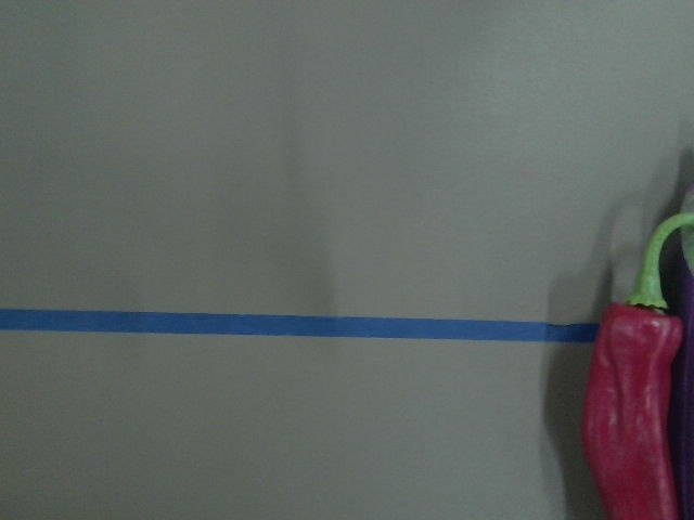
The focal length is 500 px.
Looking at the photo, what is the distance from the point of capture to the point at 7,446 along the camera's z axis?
9.20 inches

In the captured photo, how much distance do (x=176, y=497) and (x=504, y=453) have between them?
0.526 ft

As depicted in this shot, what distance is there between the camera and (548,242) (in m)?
0.256

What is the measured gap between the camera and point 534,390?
0.252 meters

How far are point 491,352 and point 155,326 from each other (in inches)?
6.48

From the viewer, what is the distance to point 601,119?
0.261 meters

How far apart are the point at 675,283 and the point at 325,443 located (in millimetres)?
189

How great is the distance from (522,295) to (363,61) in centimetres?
14.2

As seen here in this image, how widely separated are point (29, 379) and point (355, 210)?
0.173m

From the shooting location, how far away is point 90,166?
9.51 inches

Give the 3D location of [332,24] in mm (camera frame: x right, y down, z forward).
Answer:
(-7, -119, 252)

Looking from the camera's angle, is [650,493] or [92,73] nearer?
[650,493]

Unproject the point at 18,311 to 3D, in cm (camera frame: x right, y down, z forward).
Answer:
(-15.5, 2.3, 23.7)

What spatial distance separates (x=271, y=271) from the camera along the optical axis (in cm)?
24.5

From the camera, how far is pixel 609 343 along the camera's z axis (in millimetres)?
226

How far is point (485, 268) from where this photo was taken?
253mm

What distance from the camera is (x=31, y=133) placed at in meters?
0.240

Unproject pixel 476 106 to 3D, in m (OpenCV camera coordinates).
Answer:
(0.066, -0.079, 0.256)

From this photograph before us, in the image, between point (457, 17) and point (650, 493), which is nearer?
point (650, 493)

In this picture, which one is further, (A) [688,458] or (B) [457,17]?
(B) [457,17]

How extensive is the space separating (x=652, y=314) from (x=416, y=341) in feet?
0.348
